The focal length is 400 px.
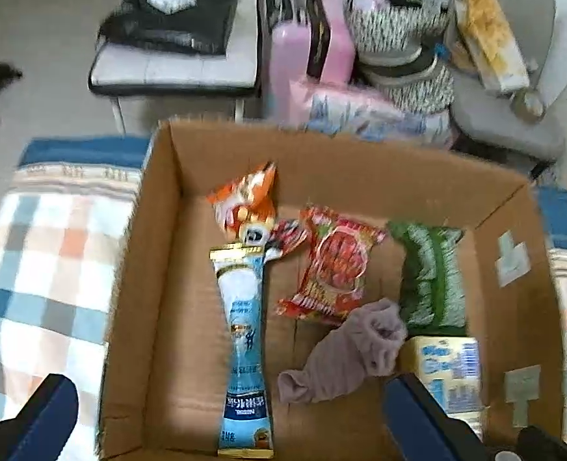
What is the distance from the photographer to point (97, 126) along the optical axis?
1306 mm

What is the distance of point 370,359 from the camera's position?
0.269m

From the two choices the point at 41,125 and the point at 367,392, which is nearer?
the point at 367,392

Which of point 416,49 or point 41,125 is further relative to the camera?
point 41,125

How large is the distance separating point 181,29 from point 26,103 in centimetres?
91.2

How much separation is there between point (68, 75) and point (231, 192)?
1518 millimetres

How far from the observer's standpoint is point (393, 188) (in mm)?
352

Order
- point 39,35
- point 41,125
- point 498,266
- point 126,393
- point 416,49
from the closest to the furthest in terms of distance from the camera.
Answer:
1. point 126,393
2. point 498,266
3. point 416,49
4. point 41,125
5. point 39,35

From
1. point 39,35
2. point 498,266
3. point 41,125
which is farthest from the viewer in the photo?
point 39,35

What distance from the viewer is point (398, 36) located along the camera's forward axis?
2.830 feet

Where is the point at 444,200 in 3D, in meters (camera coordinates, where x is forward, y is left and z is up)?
(0.364, -0.156, 0.031)

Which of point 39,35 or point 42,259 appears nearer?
point 42,259

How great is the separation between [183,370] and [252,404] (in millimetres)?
67

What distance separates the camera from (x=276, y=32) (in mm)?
928

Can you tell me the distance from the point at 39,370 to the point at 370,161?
1.089 ft

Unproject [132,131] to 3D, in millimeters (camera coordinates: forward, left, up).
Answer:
(1310, 521, 358)

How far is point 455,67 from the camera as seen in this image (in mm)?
1032

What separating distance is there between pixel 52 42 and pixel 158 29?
1097 mm

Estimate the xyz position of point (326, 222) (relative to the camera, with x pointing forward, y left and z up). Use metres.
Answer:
(0.355, -0.038, 0.007)

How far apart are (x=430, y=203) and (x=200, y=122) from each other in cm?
22.6

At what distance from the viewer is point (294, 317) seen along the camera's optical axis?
12.52 inches

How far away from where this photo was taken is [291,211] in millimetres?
384

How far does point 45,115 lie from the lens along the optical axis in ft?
4.298
